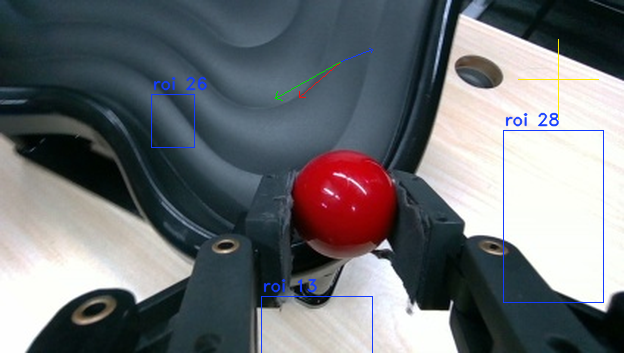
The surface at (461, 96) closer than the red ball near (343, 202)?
no

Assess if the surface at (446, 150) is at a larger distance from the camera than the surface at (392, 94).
yes

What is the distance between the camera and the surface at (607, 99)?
32.1 cm

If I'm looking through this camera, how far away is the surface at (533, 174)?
27.0 cm

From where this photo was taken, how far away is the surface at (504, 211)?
25.2 cm

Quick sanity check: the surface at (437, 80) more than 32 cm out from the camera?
no

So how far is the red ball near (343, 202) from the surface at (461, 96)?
28.1 cm

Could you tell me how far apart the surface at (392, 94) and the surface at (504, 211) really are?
16.0 cm

